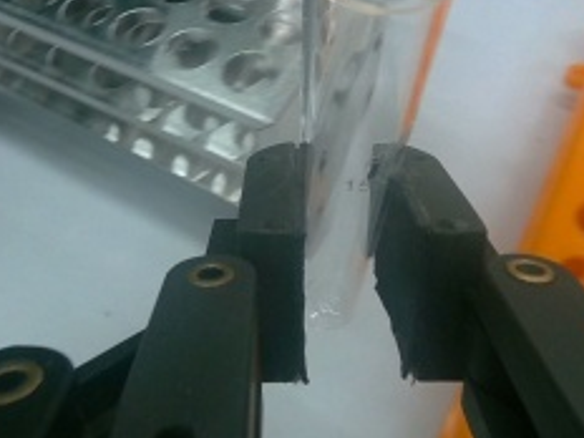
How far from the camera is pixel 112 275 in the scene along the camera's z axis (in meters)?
0.221

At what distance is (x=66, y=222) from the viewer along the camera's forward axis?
9.27 inches

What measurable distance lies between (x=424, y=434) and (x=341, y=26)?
0.517ft

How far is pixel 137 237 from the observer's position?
0.230 metres

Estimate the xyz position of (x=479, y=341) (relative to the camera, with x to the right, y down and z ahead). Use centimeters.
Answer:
(2.7, 1.7, 7.8)

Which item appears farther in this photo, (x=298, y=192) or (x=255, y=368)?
(x=298, y=192)

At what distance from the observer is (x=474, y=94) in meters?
0.261

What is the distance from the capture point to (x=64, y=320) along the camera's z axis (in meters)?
0.212

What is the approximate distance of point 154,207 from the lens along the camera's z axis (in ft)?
0.778

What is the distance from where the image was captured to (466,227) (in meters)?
0.077

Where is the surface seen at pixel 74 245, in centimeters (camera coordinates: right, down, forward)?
(-9.1, 1.1, 23.0)

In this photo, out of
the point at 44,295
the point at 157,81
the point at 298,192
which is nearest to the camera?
the point at 298,192

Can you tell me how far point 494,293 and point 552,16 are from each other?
0.269 meters

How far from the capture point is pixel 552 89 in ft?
0.850

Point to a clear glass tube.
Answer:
(371, 84)

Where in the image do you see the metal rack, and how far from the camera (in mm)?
(79, 18), 192 mm

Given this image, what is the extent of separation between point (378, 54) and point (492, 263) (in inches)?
1.29

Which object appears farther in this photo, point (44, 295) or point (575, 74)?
point (575, 74)

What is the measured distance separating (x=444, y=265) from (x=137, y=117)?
0.529ft
